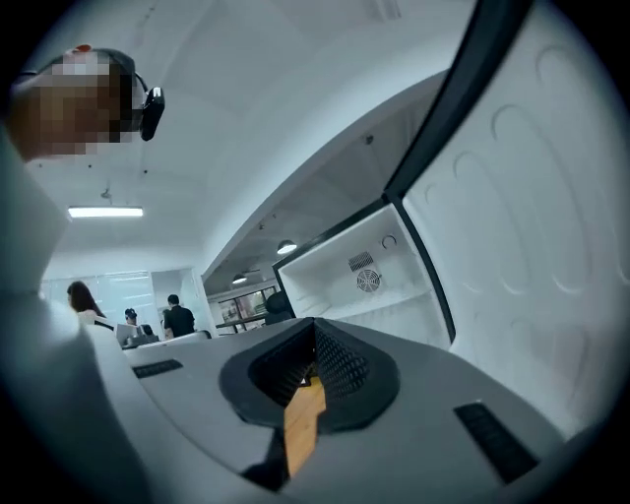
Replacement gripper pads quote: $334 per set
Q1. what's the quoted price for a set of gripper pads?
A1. $334 per set

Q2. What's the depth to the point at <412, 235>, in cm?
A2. 21.7cm

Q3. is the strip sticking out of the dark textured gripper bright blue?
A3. No, it's orange-tan.

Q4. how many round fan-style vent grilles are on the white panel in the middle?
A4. There is one round fan-style grille.

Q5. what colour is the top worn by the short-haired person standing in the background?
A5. Their top is black.

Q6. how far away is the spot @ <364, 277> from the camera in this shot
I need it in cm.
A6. 50.6cm

